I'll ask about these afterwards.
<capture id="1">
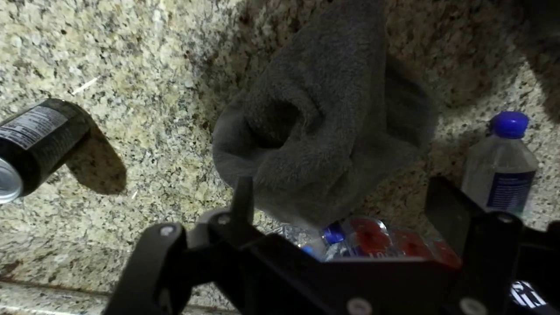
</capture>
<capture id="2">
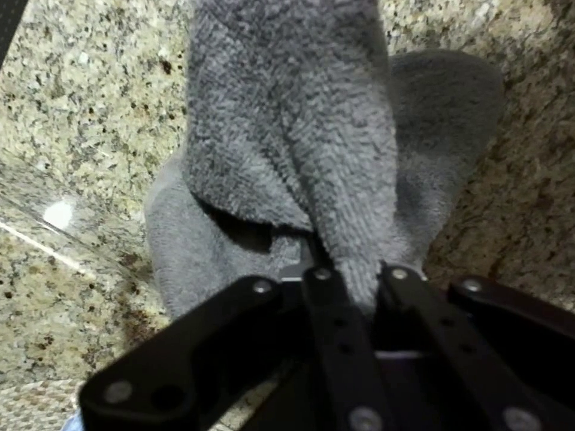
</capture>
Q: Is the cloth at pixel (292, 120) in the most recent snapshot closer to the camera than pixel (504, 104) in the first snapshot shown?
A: yes
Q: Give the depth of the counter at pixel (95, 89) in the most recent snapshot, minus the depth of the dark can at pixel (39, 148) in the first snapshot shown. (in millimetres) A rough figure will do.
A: 103 mm
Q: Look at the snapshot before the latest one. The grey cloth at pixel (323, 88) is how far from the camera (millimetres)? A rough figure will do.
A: around 282 mm
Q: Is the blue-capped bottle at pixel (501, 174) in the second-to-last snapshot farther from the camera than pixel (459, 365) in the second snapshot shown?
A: yes
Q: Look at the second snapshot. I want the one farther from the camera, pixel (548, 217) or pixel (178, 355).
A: pixel (548, 217)
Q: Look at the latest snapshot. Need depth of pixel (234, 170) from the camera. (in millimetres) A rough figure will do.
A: around 154 mm
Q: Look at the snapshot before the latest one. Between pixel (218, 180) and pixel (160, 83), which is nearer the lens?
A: pixel (160, 83)
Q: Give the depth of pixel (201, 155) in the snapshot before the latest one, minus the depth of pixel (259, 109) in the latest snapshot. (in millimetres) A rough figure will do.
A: 266 mm
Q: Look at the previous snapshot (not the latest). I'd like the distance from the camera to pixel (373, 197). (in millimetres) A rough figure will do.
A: around 457 mm
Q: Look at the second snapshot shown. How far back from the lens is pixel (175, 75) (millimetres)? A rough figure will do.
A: around 395 mm
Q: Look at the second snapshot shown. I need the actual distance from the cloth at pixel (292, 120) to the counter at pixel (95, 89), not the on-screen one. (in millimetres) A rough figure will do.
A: around 328 mm
